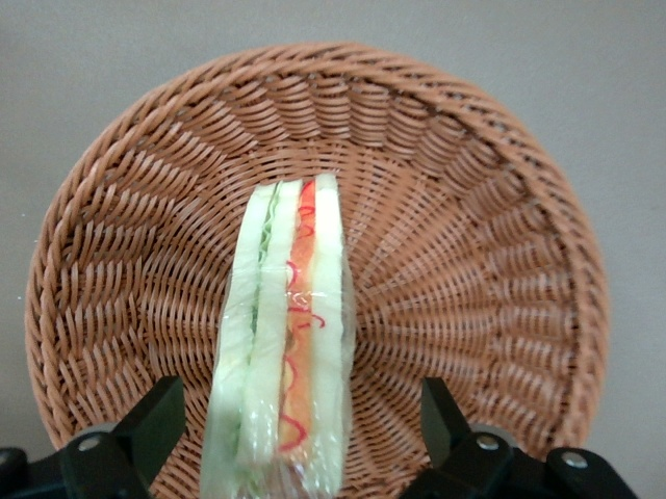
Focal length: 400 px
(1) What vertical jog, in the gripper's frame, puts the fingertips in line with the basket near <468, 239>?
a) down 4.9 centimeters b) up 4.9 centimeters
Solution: b
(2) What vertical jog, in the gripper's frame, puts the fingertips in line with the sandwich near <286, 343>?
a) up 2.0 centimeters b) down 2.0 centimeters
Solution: a
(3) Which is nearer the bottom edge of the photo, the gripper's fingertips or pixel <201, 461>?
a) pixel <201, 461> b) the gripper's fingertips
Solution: a
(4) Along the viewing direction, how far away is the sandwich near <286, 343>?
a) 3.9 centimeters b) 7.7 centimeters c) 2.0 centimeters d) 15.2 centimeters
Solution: d
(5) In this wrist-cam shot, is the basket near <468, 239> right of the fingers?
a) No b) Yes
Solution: b
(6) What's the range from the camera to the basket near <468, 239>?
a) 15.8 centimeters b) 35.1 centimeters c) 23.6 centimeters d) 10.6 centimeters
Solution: c
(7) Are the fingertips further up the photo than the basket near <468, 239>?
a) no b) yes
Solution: a
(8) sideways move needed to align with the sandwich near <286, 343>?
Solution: Left 0.6 centimeters
